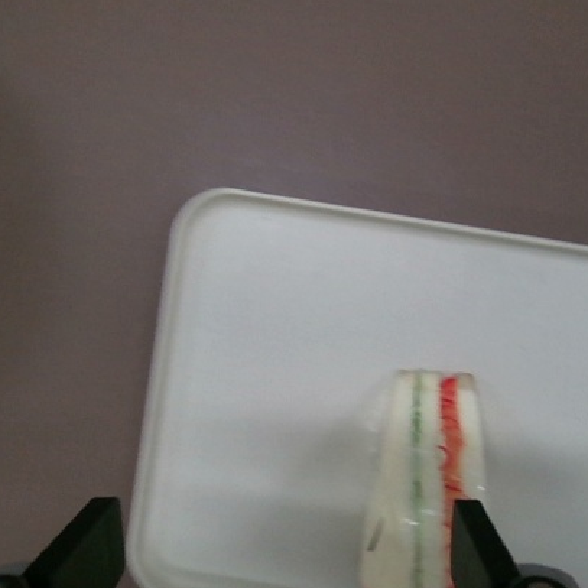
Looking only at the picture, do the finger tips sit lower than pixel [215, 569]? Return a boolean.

false

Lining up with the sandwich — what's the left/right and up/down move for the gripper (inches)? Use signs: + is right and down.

[2.8, 3.9]

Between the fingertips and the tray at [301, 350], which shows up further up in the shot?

the tray at [301, 350]

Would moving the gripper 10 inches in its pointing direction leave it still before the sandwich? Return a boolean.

false

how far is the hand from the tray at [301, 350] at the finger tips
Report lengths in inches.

7.8

